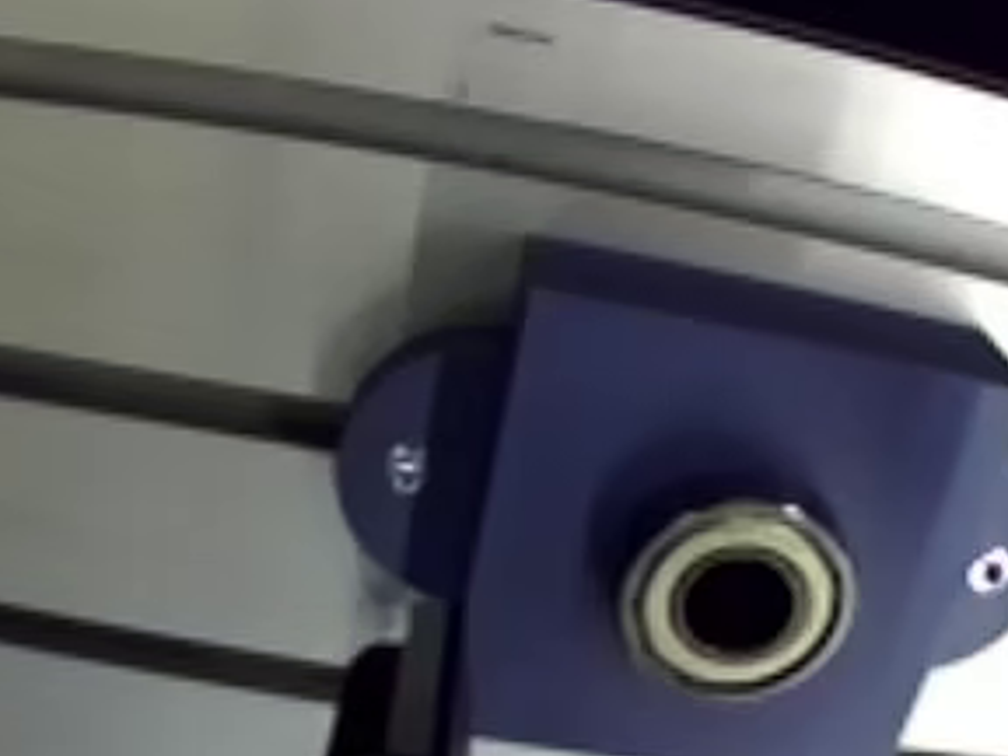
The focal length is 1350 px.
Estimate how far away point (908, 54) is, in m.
0.189
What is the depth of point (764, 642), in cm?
19.3
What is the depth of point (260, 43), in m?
0.184
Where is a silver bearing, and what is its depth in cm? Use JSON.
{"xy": [740, 593], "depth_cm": 19.3}
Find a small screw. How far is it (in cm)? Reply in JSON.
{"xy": [404, 460], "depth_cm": 20.5}
